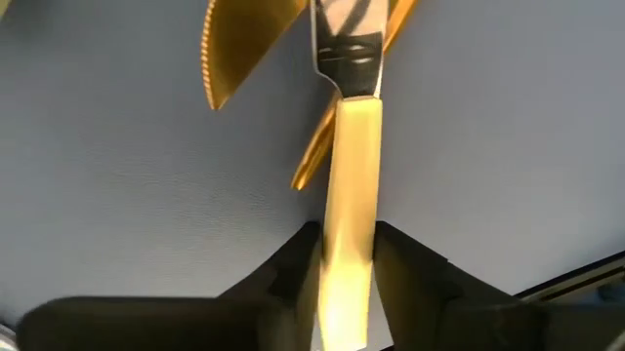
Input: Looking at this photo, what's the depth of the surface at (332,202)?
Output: From the viewpoint of this photo, the surface at (332,202) is 9.2 cm away.
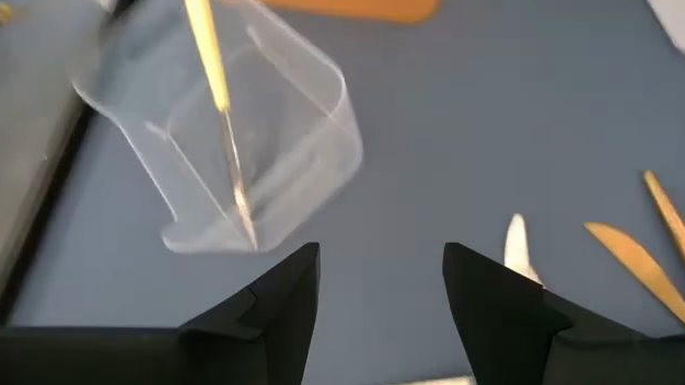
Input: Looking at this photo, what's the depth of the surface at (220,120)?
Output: From the viewpoint of this photo, the surface at (220,120) is 31.8 cm away.
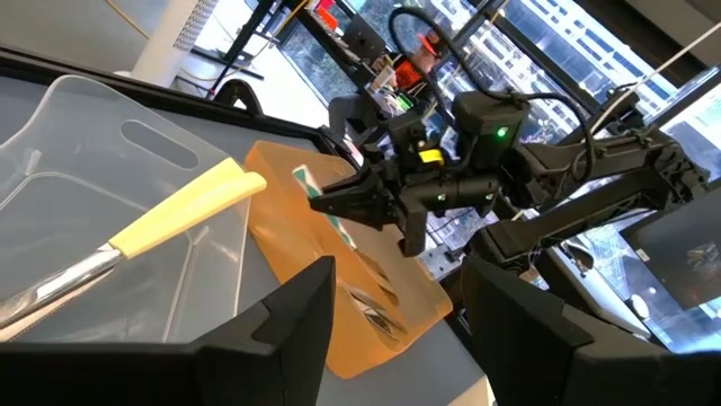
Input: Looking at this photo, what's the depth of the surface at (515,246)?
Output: From the viewpoint of this photo, the surface at (515,246) is 50.7 cm away.
